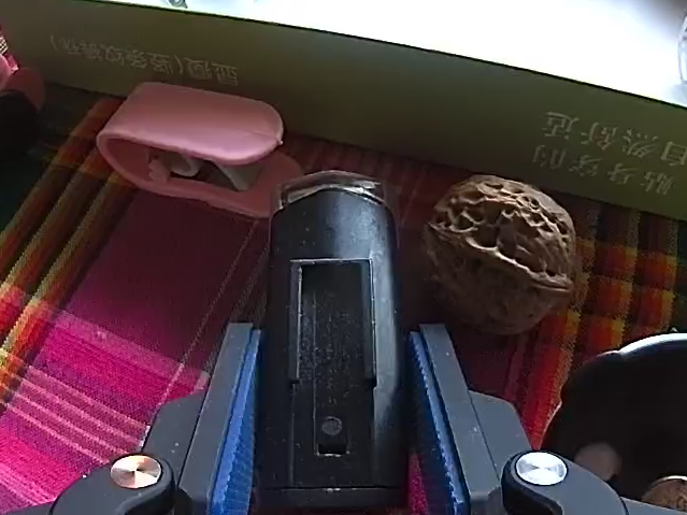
Measured across, the walnut at column 497, row 245 comes to 2.8cm.
The walnut at column 497, row 245 appears at a camera distance of 11.5cm.
